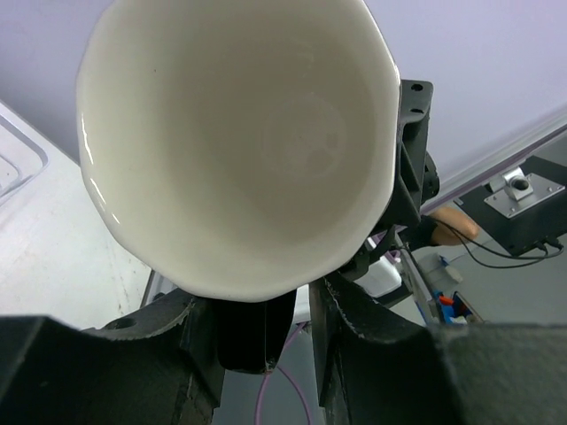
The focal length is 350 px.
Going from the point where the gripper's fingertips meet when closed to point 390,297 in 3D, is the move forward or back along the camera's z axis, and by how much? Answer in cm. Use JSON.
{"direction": "forward", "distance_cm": 37.9}

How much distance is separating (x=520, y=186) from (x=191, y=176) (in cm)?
79.6

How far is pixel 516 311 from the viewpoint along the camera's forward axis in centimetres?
267.3

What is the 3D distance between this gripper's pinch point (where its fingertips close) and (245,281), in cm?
5.5

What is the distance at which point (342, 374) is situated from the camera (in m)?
0.06

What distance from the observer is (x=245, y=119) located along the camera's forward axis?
12.6 centimetres

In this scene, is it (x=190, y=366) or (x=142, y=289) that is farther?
(x=142, y=289)

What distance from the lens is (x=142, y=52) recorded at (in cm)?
9.7

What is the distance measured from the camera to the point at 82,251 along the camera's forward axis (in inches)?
19.49

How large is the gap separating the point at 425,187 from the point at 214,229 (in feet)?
0.75

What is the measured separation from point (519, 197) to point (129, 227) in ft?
2.69

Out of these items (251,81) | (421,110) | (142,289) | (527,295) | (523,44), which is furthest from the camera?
(527,295)

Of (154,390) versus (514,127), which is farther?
(514,127)

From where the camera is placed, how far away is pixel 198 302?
9.2 centimetres

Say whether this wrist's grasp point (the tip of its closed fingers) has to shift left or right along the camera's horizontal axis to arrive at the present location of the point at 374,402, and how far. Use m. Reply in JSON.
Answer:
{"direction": "right", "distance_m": 0.021}

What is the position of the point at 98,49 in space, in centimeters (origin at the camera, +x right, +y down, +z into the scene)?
(-5.0, -4.4, 9.0)

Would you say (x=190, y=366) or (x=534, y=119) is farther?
(x=534, y=119)

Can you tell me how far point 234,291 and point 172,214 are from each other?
3.6 centimetres

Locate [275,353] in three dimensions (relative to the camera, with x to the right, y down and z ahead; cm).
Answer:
(-0.5, 4.8, 12.0)

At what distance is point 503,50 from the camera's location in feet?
1.95

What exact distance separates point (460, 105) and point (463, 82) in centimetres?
4.3

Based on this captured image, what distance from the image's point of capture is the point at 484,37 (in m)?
0.58

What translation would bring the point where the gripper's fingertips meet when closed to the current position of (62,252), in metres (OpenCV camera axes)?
(-0.300, 0.027, 0.317)

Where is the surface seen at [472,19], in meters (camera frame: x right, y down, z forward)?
(0.302, -0.322, 0.562)

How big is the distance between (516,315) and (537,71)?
2647mm

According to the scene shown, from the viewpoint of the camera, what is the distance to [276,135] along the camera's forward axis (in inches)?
5.05

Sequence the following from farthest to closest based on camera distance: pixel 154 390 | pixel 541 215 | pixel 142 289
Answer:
pixel 541 215
pixel 142 289
pixel 154 390
